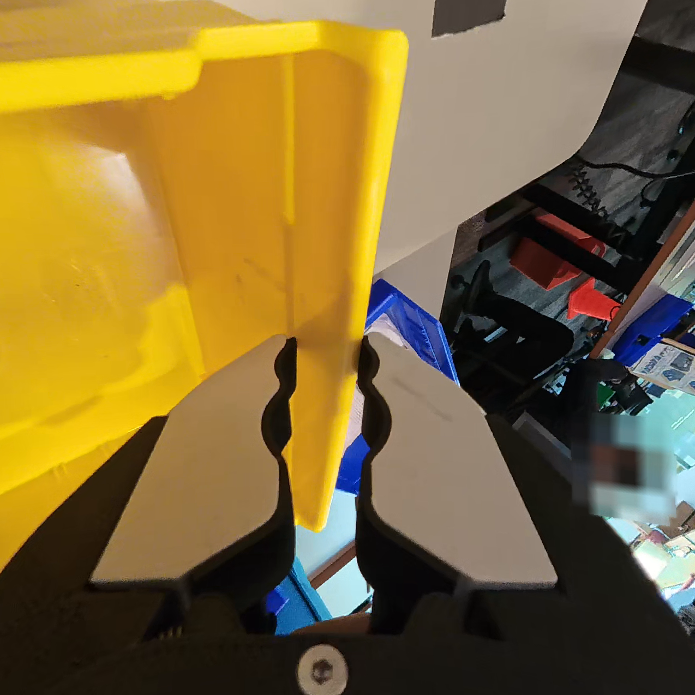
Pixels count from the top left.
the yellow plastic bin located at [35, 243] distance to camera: 0.151m.
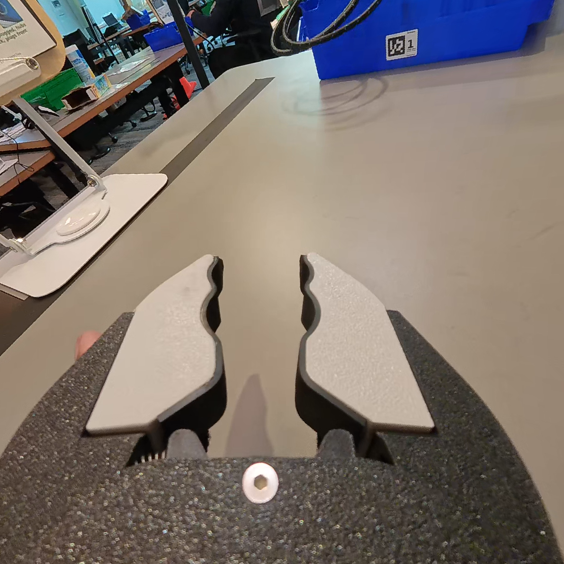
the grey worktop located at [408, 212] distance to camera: 0.251m.
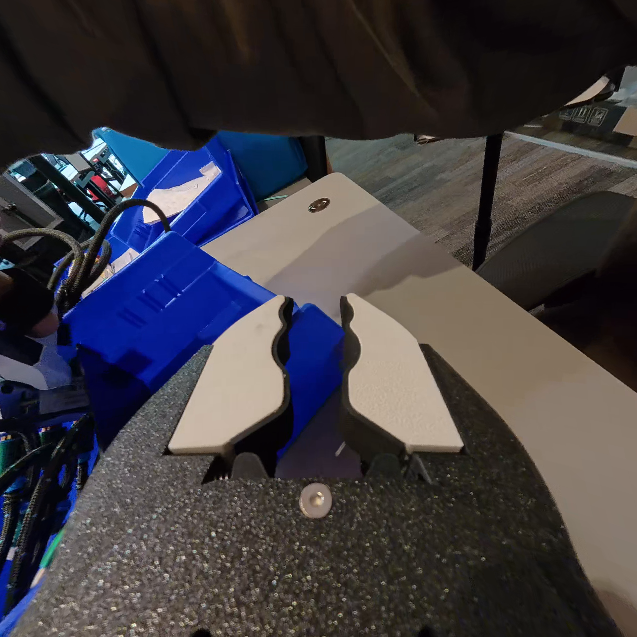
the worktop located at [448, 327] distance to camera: 0.214m.
